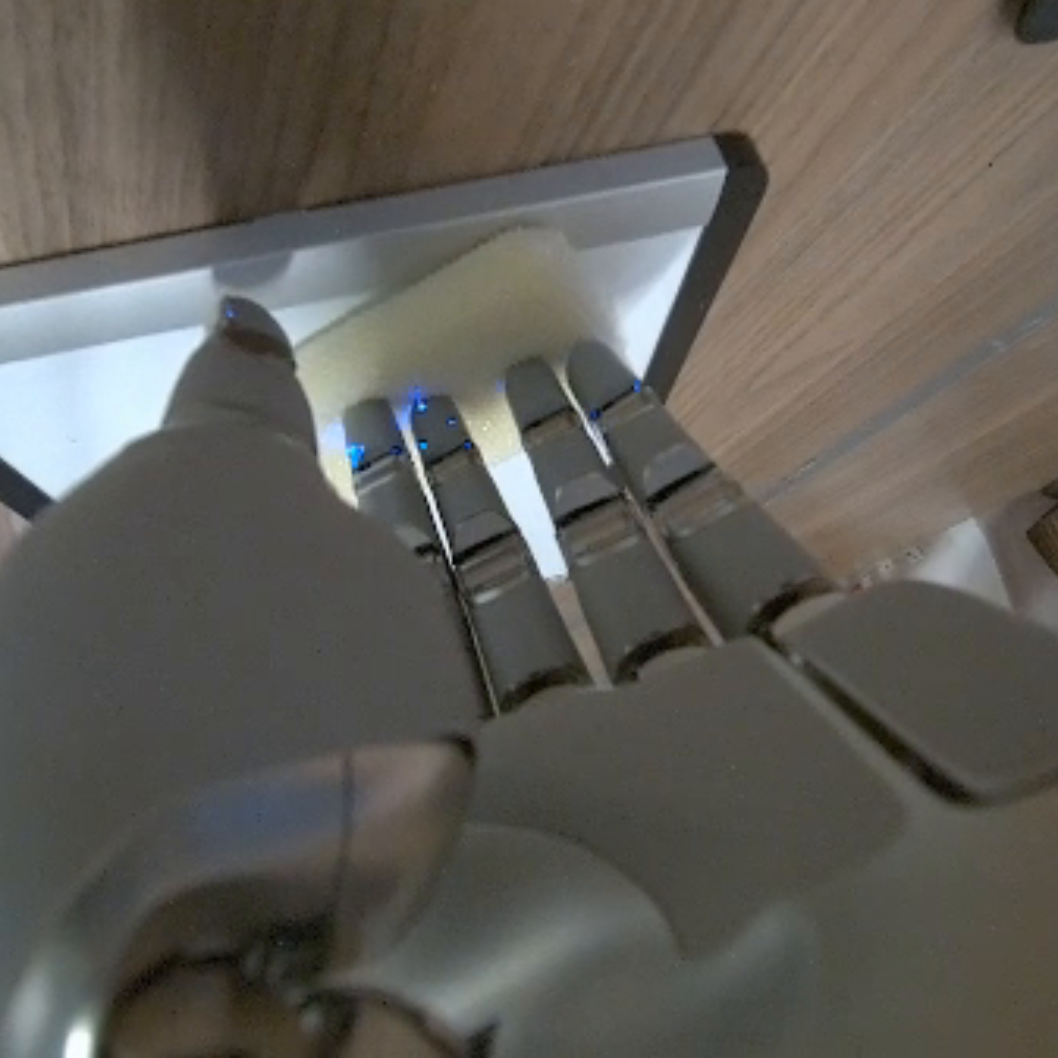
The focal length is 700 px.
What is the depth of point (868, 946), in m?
0.049
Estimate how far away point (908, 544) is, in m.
0.553
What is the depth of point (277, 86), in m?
0.127
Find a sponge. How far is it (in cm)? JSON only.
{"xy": [503, 306], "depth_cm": 14.4}
